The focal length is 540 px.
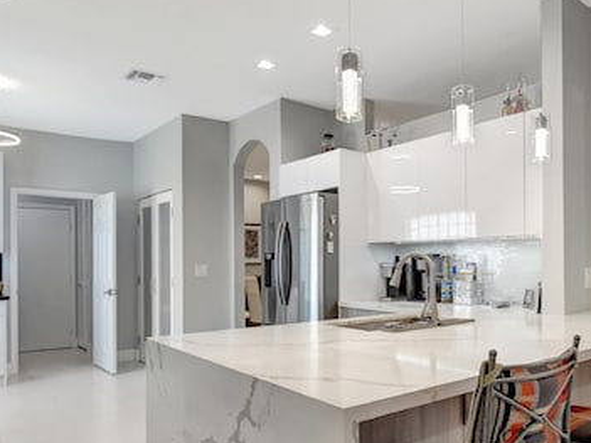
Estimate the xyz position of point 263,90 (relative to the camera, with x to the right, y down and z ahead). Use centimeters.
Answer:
(-25, -117, 505)

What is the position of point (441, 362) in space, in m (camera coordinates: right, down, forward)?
(0.46, 0.44, 1.60)

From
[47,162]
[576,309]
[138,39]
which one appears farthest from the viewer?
[47,162]

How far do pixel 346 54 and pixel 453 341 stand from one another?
1.21 m

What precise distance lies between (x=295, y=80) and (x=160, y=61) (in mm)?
1052

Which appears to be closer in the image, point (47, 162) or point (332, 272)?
point (332, 272)

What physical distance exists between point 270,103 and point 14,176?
3.15m

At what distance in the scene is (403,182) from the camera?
13.9ft

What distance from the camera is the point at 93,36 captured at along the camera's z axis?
160 inches

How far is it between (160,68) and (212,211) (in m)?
1.81

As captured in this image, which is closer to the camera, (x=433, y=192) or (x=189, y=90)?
(x=433, y=192)

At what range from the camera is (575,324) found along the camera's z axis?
7.98ft

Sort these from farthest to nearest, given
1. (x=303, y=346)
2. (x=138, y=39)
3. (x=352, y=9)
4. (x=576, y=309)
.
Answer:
(x=138, y=39) > (x=352, y=9) > (x=576, y=309) > (x=303, y=346)

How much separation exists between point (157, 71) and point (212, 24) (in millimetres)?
1114

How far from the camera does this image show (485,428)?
1.13m

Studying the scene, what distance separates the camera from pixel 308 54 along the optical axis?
13.7 ft

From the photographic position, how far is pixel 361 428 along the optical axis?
156 cm

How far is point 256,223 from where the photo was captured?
885cm

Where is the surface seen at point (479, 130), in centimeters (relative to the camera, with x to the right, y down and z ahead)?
(126, -62, 358)

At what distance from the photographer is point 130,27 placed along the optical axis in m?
3.89

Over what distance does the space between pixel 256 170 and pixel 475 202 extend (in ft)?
17.6

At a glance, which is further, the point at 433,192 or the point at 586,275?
the point at 433,192

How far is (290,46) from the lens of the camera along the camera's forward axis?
404cm
